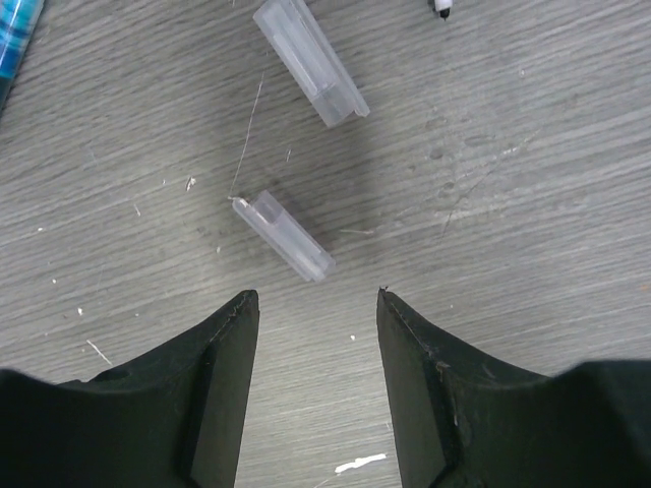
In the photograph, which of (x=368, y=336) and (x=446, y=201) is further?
(x=368, y=336)

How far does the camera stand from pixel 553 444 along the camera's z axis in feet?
0.135

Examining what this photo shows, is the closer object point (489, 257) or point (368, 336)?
point (489, 257)

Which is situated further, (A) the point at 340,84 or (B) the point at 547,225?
(B) the point at 547,225

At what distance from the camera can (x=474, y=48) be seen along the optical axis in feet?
0.408

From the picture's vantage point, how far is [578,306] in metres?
0.169

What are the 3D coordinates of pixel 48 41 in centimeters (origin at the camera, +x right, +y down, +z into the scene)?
(-8.8, -6.7, 12.8)

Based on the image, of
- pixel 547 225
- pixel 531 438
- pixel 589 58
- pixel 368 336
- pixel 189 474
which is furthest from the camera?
pixel 368 336

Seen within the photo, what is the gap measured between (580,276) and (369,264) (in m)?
0.087

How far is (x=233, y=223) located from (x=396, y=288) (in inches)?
2.83

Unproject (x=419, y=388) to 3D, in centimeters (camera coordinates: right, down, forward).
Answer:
(2.1, 2.9, 8.3)

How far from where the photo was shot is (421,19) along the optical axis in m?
0.121

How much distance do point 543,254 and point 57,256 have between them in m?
0.200

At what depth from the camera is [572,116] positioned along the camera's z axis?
133 mm

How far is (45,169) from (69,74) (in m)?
0.038

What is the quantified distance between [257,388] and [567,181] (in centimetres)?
16.3

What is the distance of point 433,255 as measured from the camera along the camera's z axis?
0.525 ft

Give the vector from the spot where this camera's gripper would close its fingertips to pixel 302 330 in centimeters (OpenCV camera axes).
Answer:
(-0.6, 1.9, 3.1)

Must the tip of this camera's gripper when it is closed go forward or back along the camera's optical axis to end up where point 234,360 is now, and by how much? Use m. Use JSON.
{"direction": "back", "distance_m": 0.041}

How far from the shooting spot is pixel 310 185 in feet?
0.485

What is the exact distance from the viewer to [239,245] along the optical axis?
161mm

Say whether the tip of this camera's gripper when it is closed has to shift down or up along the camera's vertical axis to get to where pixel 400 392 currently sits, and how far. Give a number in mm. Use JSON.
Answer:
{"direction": "down", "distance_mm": 20}

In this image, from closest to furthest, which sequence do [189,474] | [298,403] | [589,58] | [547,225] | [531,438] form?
[531,438] → [189,474] → [589,58] → [547,225] → [298,403]

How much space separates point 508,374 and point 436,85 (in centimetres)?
9.6

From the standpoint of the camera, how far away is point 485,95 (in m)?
0.131

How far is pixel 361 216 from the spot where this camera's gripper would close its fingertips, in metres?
0.035

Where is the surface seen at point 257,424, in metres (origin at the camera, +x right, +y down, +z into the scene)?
(-0.033, 0.094, 0.212)
